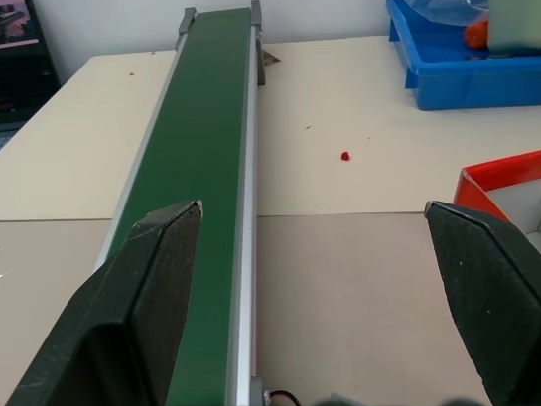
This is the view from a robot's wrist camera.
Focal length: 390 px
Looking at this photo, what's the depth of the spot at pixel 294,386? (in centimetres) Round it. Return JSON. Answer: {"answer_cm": 23}
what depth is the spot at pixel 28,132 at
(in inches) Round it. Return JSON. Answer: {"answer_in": 20}
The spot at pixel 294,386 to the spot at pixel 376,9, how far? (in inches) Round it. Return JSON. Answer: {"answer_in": 22}
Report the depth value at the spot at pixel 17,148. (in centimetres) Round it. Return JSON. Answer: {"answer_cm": 48}
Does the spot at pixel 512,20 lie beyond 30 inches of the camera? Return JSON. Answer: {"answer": false}
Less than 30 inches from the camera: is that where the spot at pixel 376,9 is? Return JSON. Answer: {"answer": true}
